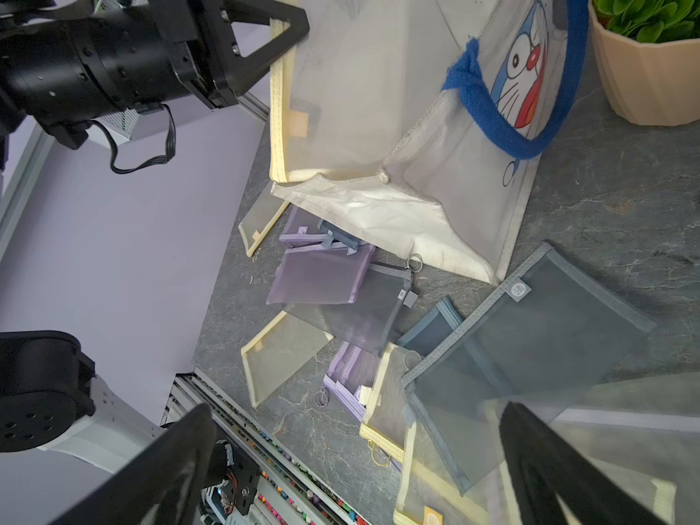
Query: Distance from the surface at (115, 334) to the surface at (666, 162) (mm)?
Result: Straight line: 959 mm.
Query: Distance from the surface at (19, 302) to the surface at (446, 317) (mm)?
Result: Straight line: 773 mm.
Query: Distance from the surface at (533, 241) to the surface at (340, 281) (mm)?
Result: Straight line: 261 mm.
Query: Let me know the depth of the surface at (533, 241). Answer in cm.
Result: It's 33.4 cm away.
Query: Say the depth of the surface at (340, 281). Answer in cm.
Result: 45.7 cm.
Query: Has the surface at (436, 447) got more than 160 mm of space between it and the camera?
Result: Yes
